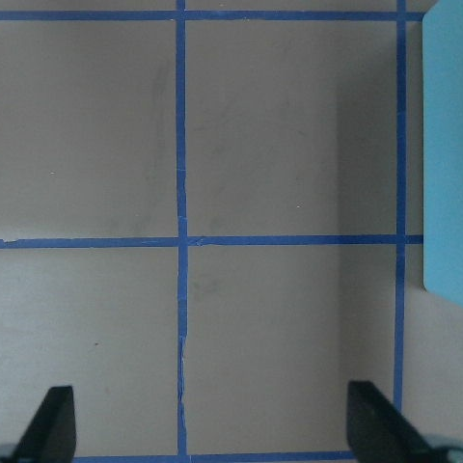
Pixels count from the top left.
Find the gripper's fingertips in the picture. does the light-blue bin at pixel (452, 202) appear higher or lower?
higher
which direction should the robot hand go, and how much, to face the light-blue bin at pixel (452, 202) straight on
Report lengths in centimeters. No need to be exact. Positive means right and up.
+26, +6
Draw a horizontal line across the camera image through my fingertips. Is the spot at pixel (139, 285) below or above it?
above
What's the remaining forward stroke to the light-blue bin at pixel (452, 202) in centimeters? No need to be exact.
28
